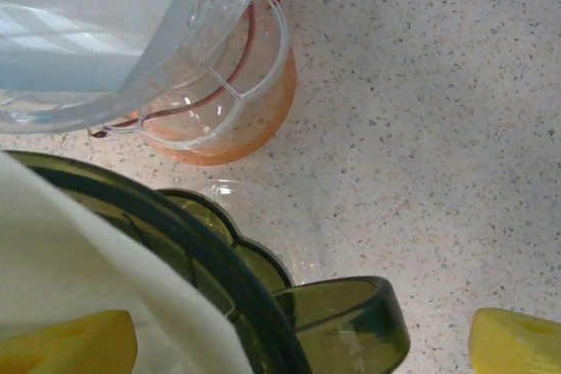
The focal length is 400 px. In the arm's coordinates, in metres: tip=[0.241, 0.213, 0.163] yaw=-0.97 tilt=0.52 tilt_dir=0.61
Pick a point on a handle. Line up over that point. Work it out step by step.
Handle: at (350, 325)
Spot straight below the gripper: (301, 329)
Gap right in the picture ≈ 0.009 m
Gap up in the picture ≈ 0.007 m
Picture right, in the arm's axes = (cos(yaw), sin(yaw)) = (cos(-0.97), sin(-0.97)) = (0.565, -0.825)
Picture up, in the arm's axes = (-sin(yaw), cos(yaw)) = (0.825, 0.565)
Move = gap right × picture right + gap up × picture up = 0.009 × (0.565, -0.825) + 0.007 × (0.825, 0.565) = (0.011, -0.003) m
Goal = tip + move = (0.241, 0.213) + (0.011, -0.003) = (0.252, 0.210) m
Distance to move = √(0.011² + (-0.003)²) = 0.011 m
Lined up before moving (within 0.02 m)? 0.011 < 0.02, so yes
